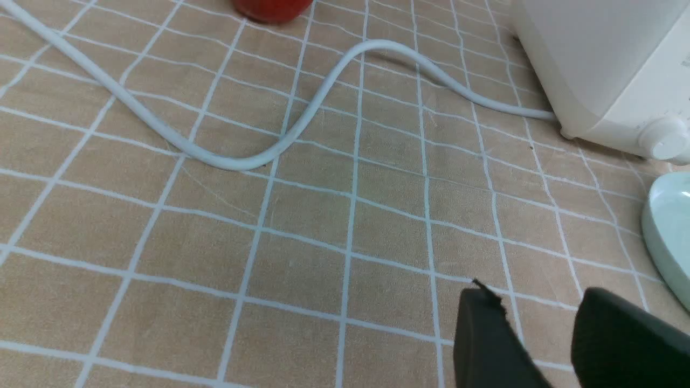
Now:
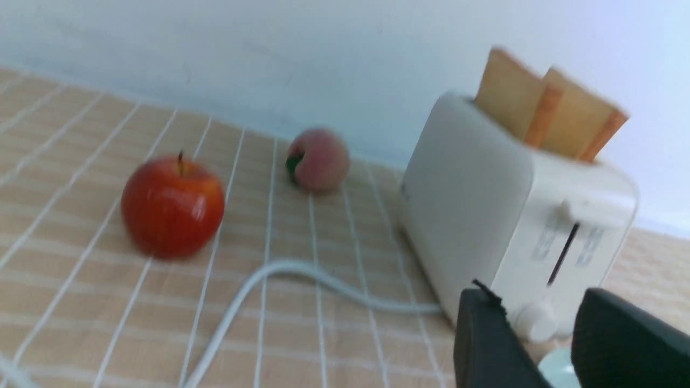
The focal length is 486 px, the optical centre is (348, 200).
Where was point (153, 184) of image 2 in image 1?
out of view
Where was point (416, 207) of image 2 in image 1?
[536, 3]
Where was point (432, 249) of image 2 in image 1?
[551, 49]
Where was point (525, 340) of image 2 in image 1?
[643, 159]
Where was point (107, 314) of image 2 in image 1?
[207, 59]
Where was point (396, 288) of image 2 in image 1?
[502, 89]
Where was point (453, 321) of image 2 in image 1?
[563, 130]
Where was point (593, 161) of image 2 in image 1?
out of view
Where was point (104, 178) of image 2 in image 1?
out of view
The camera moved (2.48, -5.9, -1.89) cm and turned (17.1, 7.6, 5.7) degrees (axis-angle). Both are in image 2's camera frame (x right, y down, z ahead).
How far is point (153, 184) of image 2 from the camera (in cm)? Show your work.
In image 1: out of view, so can't triangulate
Depth by eye ≈ 37.0 cm
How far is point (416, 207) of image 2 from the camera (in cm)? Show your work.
In image 1: (536, 3)
Lens distortion: small
Corrected for the turn = (536, 3) rotated by (-17.1, -7.6, -5.7) degrees = (443, 149)
Disparity in y = 149 - 207 = -58 px
Pixels from centre = 149 - 200 = -51 px
Depth = (focal length · move down - pixels from centre · move ahead) / disparity = (486 · (-5.9) - (-51) · (-1.89)) / (-58) = (-2867.4 - 96.39) / (-58) = -2963.79 / (-58) = 51.1 cm
